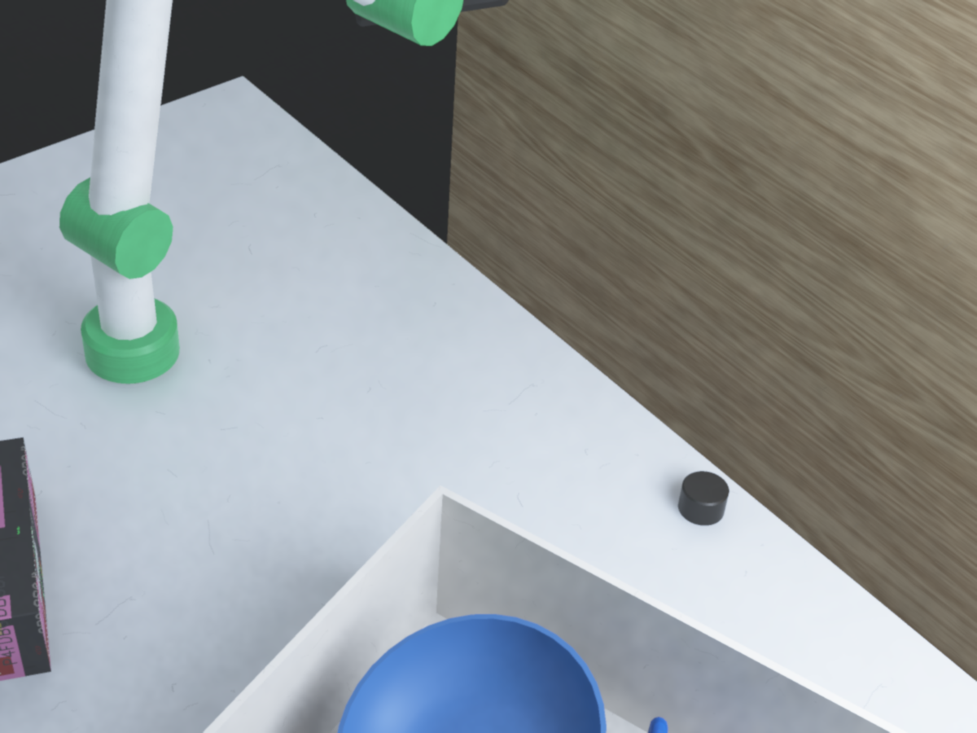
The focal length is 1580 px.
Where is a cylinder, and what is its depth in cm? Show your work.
Pixel: (703, 498)
Edge pixels: (697, 524), (709, 471)
Span in pixels = sqrt((709 - 697)^2 + (524 - 471)^2) = 54 px
True span: about 3.9 cm
Distance from the camera = focal length * true span / span in pixels = 1580 * 3.9 / 54 = 114.1 cm
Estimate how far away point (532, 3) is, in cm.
158.1
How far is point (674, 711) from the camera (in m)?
0.97
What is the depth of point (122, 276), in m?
1.15
